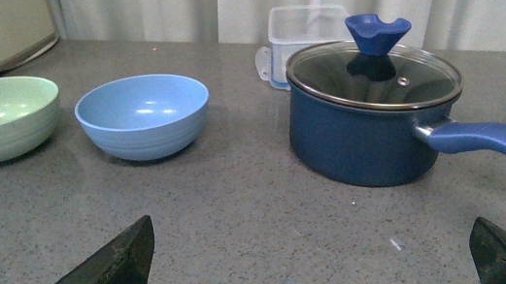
Q: The blue bowl located at [146, 116], left or right of the fingertips, and how much? Use cm.
A: left by 15.8
Q: Range to the pot located at [372, 125]? Use cm.
A: 32.3
Q: State whether the pot located at [372, 125] appears left or right of the gripper.
A: right
